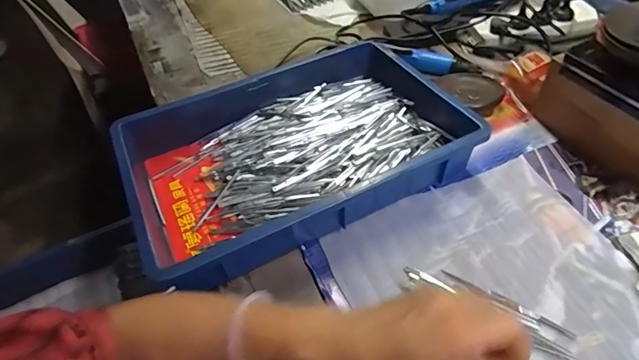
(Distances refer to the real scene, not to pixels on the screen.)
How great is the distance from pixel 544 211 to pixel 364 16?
0.572 meters

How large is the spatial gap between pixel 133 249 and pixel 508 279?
0.577 m

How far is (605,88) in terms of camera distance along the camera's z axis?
509 millimetres

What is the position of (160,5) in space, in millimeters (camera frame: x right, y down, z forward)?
(-417, -457, 1069)

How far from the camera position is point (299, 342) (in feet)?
0.902

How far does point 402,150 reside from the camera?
22.19 inches

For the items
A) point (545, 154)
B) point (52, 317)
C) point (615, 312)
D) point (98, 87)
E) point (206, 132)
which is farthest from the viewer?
point (98, 87)

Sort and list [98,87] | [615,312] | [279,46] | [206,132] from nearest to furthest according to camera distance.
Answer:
[615,312] → [206,132] → [279,46] → [98,87]

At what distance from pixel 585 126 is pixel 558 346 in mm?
320

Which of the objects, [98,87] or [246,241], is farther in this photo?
[98,87]

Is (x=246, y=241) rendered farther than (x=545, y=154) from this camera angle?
No

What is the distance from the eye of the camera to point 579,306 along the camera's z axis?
0.424m

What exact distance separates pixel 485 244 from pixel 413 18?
0.509 m

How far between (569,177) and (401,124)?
0.767 feet

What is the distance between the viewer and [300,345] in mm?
273

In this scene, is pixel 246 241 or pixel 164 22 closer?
pixel 246 241

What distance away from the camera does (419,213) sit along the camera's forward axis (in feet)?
1.703

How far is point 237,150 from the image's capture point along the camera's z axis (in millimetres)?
606

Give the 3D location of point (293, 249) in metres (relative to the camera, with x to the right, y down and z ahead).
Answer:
(-0.031, 0.084, 0.493)

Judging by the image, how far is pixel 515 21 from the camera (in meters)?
0.749

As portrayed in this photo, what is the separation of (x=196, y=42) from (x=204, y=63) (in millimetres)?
111

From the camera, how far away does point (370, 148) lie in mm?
567

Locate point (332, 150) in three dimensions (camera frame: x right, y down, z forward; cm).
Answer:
(1.8, -4.1, 56.7)
